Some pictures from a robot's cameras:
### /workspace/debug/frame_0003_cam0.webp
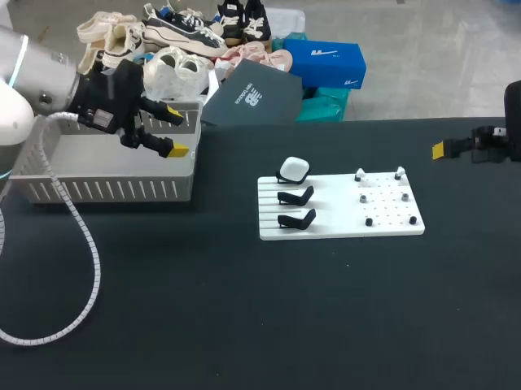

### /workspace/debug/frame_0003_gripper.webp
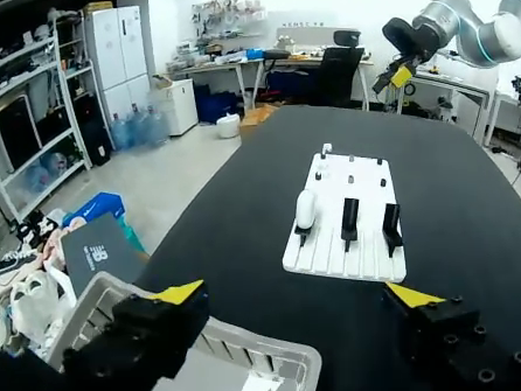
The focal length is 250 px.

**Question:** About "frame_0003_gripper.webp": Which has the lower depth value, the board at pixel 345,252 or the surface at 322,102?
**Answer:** The board at pixel 345,252

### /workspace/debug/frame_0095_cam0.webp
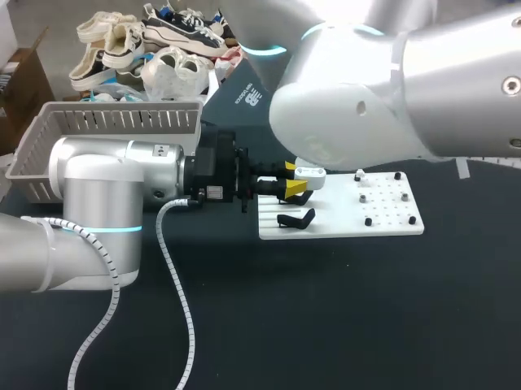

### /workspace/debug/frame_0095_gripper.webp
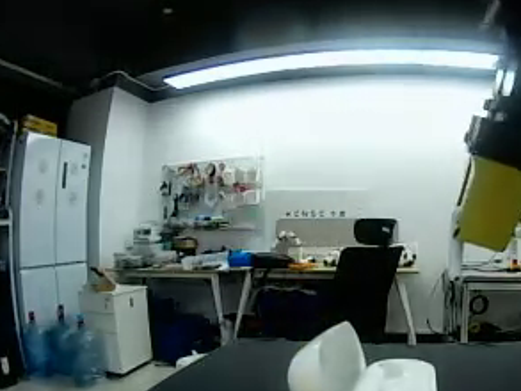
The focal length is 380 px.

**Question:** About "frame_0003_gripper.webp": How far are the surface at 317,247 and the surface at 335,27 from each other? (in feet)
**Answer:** 10.3 ft

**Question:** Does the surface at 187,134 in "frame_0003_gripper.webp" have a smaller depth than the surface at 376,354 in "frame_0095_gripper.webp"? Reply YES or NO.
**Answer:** NO

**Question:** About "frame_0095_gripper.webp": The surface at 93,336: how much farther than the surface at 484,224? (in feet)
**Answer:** 7.6 ft

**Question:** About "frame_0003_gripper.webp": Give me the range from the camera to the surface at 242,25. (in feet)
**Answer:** 9.2 ft

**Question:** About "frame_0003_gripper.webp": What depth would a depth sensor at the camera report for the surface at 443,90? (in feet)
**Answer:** 7.7 ft

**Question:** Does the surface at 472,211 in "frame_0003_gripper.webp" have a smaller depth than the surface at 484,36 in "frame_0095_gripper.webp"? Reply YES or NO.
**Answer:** YES

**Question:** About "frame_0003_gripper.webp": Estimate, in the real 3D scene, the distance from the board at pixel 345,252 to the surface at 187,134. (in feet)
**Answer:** 9.3 ft

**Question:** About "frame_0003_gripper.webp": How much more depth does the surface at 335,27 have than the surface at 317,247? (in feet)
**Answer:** 7.0 ft

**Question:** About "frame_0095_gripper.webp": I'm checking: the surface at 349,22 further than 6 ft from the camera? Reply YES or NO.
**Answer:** YES

